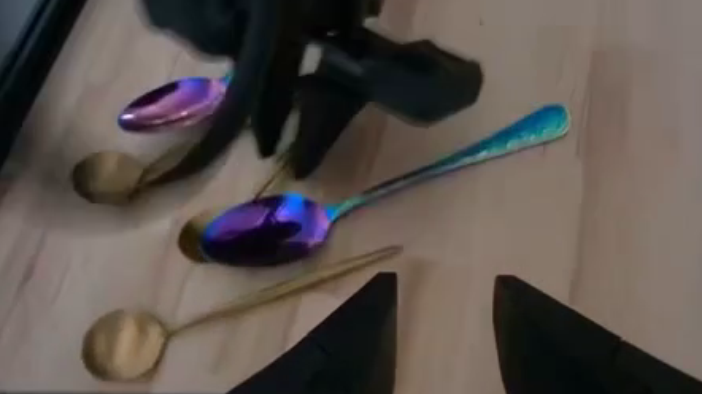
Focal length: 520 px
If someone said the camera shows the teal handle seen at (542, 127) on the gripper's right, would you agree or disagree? Agree
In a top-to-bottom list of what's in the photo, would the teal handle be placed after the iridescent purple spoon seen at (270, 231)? No
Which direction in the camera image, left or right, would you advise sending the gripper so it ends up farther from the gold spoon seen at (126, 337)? Right
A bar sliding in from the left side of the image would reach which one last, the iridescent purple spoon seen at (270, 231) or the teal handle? The teal handle
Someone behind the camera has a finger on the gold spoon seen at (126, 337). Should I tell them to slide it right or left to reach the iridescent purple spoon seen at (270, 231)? Right
